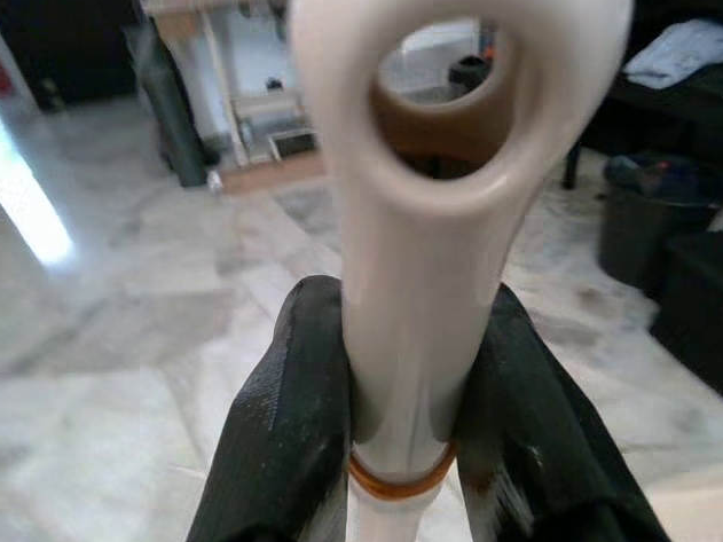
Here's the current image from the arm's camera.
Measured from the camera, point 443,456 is 85 millimeters away.
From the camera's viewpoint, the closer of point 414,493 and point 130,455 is point 414,493.
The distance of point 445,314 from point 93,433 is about 1163 millimeters.
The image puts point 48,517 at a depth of 879 millimeters.
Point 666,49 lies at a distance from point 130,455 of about 1540 millimeters.
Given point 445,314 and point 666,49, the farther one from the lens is point 666,49.
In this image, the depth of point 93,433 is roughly 1005 millimeters.
